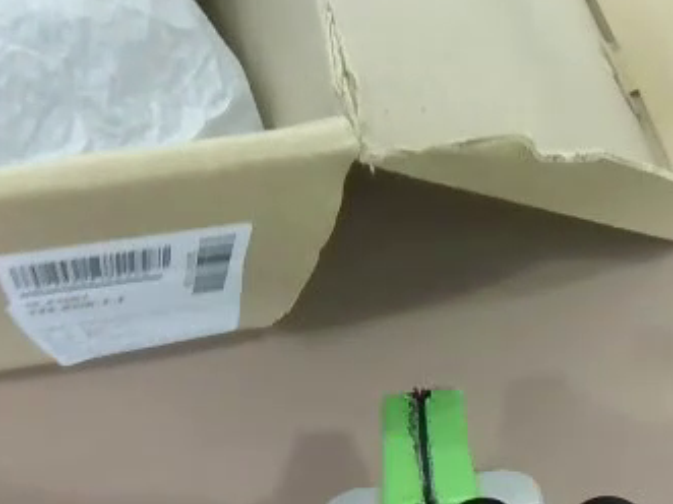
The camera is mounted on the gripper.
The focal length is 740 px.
[INFO] depth of point x=212, y=433: 8.6 in
[INFO] farther target (point x=535, y=433, point x=617, y=45): point x=617, y=45
[INFO] camera distance point x=306, y=224 minus point x=41, y=224: 1.1 in
